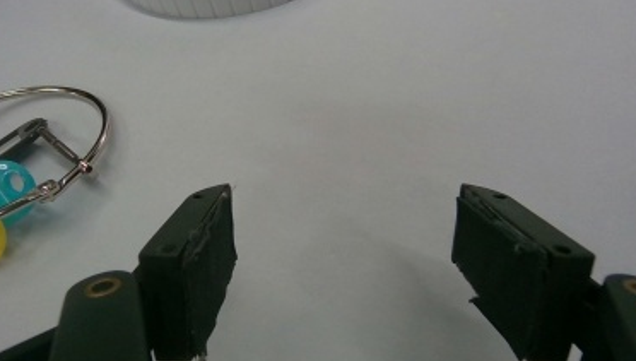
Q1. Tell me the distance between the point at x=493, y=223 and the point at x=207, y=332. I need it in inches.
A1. They're about 2.5 inches apart.

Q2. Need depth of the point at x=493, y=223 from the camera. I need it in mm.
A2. Approximately 79 millimeters.

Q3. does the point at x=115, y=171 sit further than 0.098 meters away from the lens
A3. Yes.

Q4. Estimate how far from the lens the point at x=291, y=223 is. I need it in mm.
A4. Estimated at 136 millimeters.

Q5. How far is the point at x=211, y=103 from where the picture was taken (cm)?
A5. That's 17.0 centimeters.

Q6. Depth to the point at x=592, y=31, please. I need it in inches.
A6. Roughly 6.7 inches.

